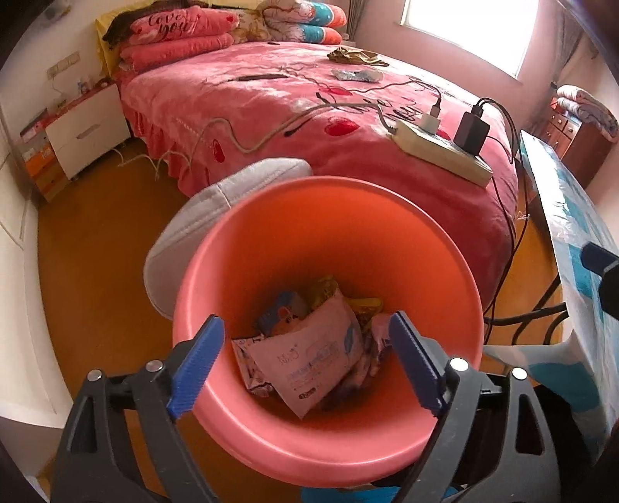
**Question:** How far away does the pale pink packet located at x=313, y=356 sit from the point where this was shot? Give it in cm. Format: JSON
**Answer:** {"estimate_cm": 22.2}

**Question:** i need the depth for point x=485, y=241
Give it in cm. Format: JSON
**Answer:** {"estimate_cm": 24.0}

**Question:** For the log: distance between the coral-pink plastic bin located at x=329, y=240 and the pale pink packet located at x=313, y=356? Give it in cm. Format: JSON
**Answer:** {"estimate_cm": 12.0}

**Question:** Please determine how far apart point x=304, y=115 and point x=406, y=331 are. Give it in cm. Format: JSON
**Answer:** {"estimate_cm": 37.0}

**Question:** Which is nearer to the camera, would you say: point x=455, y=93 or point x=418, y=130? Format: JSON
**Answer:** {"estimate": "point x=418, y=130"}

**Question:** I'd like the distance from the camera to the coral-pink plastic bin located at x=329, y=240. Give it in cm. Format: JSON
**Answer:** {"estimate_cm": 24.3}

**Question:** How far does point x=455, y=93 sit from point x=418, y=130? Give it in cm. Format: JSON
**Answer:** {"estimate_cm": 97.9}

